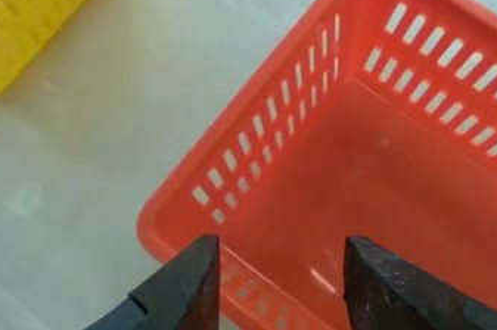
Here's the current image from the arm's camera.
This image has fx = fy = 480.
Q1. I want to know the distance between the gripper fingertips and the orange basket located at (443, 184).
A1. Approx. 0.098 meters

